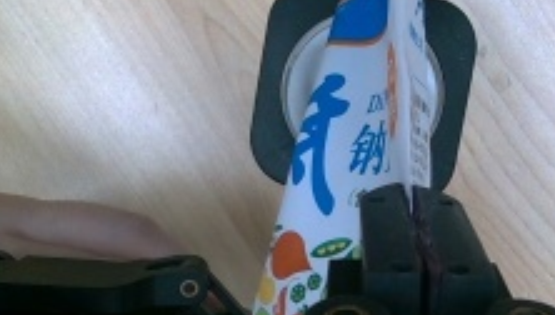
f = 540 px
how about the surface at (521, 241), is it farther than 0.2 m from the camera
Answer yes or no. Answer: yes
Tell me the distance between the camera and the surface at (48, 108). Answer: Maybe 0.293 m.
Along the viewing direction, how far away is the surface at (448, 163)? Answer: Depth: 0.186 m.
Depth of the surface at (241, 161) from the viewer? Answer: Around 0.279 m.
What's the spatial distance between the surface at (48, 108) and the surface at (448, 163)? Answer: roughly 0.205 m
How far is the surface at (241, 161) from the surface at (261, 208)? Answer: Somewhere around 0.026 m.
What's the distance from my viewpoint to the surface at (261, 208)? Answer: Maybe 0.278 m.
